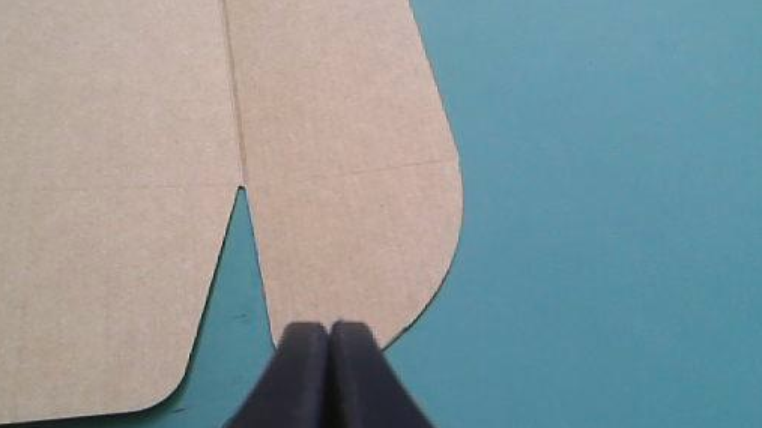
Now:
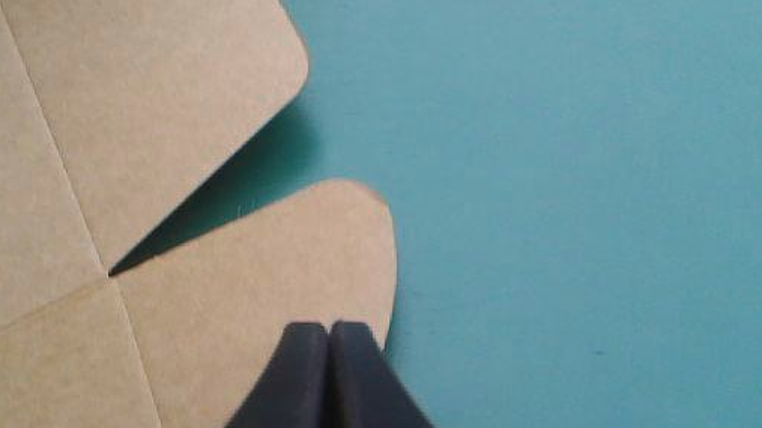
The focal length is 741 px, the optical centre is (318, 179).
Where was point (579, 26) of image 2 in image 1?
[496, 142]
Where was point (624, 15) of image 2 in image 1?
[535, 135]
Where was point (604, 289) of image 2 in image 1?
[514, 376]
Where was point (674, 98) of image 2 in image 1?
[576, 208]
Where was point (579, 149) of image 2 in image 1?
[494, 249]
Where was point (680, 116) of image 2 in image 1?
[581, 224]
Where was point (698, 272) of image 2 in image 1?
[595, 364]
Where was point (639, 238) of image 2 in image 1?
[545, 331]
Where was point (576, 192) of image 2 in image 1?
[490, 288]
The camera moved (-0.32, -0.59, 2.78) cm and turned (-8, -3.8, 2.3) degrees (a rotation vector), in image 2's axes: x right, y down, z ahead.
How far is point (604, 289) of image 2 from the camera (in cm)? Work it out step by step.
Match in image 1: (514, 376)
Lens distortion: small
Without the rotation = (514, 376) rotated by (8, 3.8, -2.3) degrees = (567, 262)
Parallax in x = 567 - 604 = -37 px
Pixels from centre = 567 - 318 = 249 px
Depth = (focal length * move right - pixels from centre * move ahead) / parallax = (741 * (-0.32) - 249 * 2.78) / (-37) = (-237.12 - 692.22) / (-37) = -929.34 / (-37) = 25.1 cm
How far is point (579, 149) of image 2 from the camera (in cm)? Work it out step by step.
Match in image 1: (494, 249)
Lens distortion: small
Without the rotation = (494, 249) rotated by (8, 3.8, -2.3) degrees = (547, 137)
Parallax in x = 547 - 579 = -32 px
Pixels from centre = 547 - 318 = 229 px
Depth = (focal length * move right - pixels from centre * move ahead) / parallax = (741 * (-0.32) - 229 * 2.78) / (-32) = (-237.12 - 636.62) / (-32) = -873.74 / (-32) = 27.3 cm
